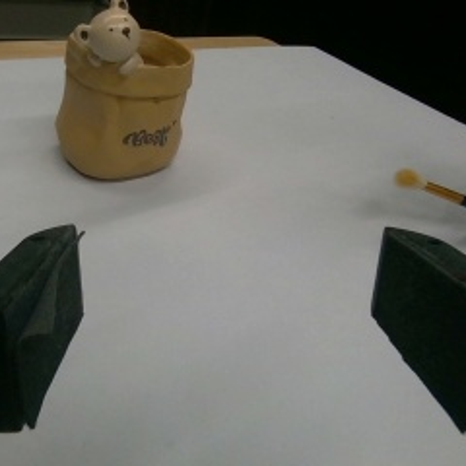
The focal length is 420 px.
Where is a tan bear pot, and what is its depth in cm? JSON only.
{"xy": [119, 125], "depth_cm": 25.2}
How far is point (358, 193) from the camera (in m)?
0.340
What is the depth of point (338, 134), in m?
0.418
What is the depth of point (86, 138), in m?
0.259
